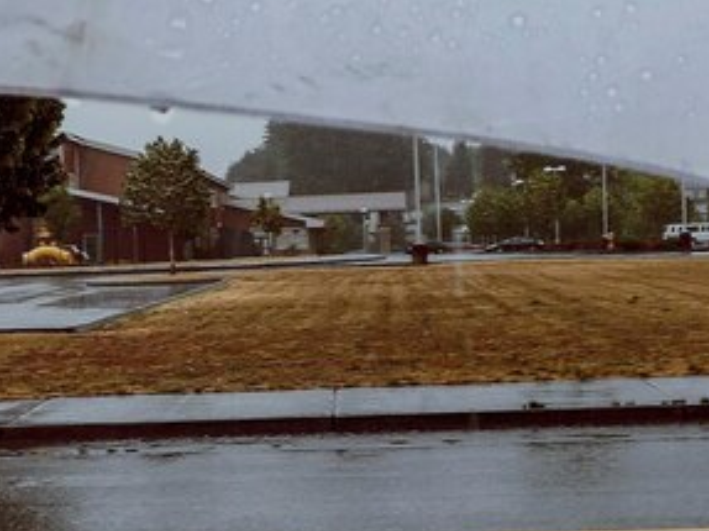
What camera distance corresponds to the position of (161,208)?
5668 cm

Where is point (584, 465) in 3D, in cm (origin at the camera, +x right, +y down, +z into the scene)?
(157, 138, 1035)

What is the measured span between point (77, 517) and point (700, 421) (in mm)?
6040

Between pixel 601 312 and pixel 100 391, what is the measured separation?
1206 cm

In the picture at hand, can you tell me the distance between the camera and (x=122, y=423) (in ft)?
42.1

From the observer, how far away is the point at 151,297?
1379 inches

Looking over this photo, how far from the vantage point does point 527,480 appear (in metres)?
9.77

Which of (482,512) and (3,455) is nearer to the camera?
(482,512)

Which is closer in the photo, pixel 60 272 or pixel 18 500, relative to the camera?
pixel 18 500

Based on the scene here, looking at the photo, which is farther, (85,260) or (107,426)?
(85,260)

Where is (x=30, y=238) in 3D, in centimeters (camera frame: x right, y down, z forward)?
(-1555, -133, 7041)

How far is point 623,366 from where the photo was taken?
1685 cm

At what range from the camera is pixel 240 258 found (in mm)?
75308

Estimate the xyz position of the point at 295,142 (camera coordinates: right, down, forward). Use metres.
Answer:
(-0.10, -0.21, 2.48)

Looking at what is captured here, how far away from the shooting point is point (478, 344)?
20110 mm

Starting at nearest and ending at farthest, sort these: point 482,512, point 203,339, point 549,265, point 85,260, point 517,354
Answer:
point 482,512
point 517,354
point 203,339
point 549,265
point 85,260

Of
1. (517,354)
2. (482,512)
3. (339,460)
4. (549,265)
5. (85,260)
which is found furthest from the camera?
(85,260)

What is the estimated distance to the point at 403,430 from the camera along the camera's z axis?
41.4 feet

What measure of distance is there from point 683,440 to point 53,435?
17.0ft

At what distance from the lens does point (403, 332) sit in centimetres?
2249

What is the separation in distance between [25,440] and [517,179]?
33.3 feet

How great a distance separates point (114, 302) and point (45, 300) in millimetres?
2699

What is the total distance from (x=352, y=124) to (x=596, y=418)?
1161 centimetres
